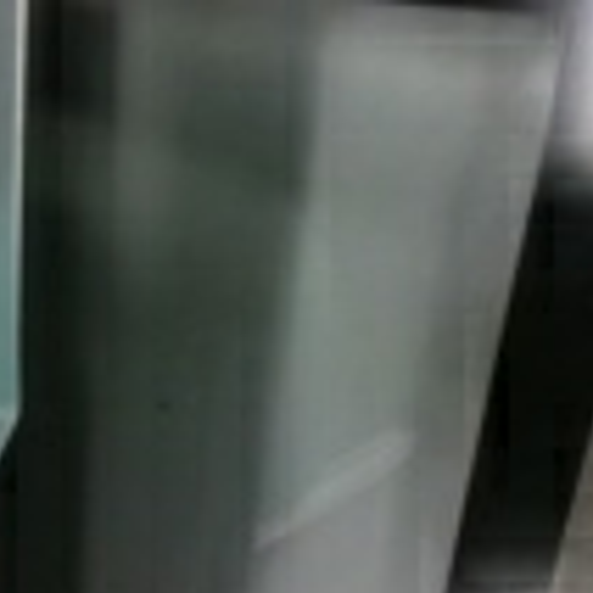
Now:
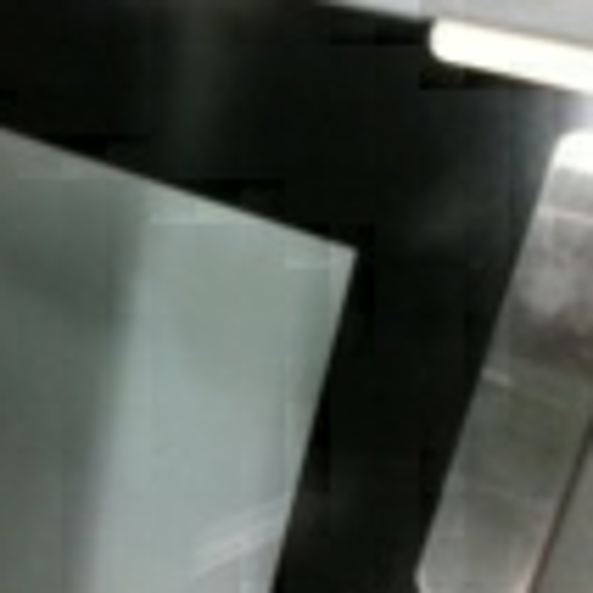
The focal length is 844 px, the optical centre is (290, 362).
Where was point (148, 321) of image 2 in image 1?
[318, 183]
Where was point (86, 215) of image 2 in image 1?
[258, 99]
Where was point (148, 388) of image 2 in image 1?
[319, 244]
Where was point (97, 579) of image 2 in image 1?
[279, 425]
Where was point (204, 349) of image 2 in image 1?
[370, 200]
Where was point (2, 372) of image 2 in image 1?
[186, 252]
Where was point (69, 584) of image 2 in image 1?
[254, 434]
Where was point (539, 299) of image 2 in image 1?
out of view
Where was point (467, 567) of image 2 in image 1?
out of view
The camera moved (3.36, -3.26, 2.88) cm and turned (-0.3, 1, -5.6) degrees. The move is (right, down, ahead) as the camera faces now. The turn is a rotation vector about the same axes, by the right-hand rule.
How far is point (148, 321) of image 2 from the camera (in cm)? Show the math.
In image 1: (318, 183)
Lens distortion: small
Corrected for the turn = (318, 183) rotated by (0.3, -1, 5.6) degrees = (321, 181)
Shift in x = 321 - 148 = 173 px
Pixels from centre = 321 - 290 = 31 px
Depth = (focal length * move right - pixels from centre * move ahead) / shift = (844 * 3.36 - 31 * 2.88) / 173 = (2835.84 - 89.28) / 173 = 2746.56 / 173 = 15.9 cm
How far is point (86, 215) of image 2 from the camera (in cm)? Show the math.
In image 1: (258, 99)
Lens distortion: small
Corrected for the turn = (258, 99) rotated by (0.3, -1, 5.6) degrees = (269, 91)
Shift in x = 269 - 86 = 183 px
Pixels from centre = 269 - 290 = -21 px
Depth = (focal length * move right - pixels from centre * move ahead) / shift = (844 * 3.36 - (-21) * 2.88) / 183 = (2835.84 - (-60.48)) / 183 = 2896.32 / 183 = 15.8 cm
